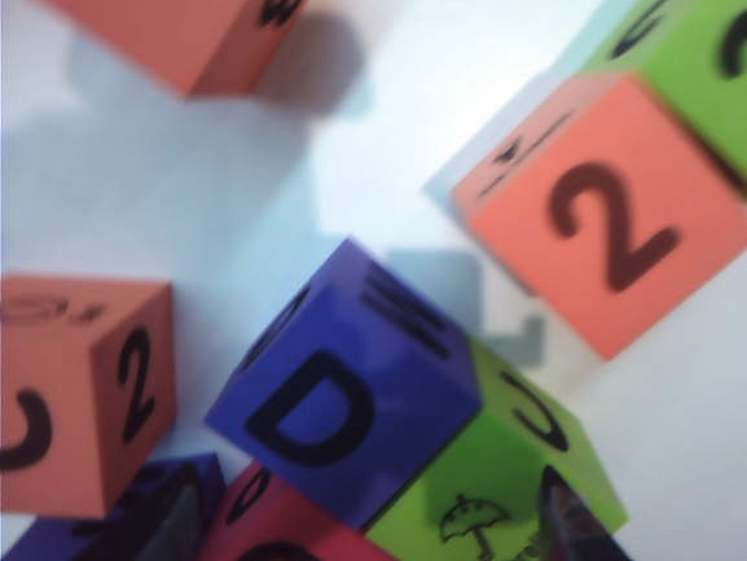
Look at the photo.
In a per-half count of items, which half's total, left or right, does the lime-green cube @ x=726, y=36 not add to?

left

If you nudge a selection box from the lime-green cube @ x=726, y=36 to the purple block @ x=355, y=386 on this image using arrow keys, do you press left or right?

left

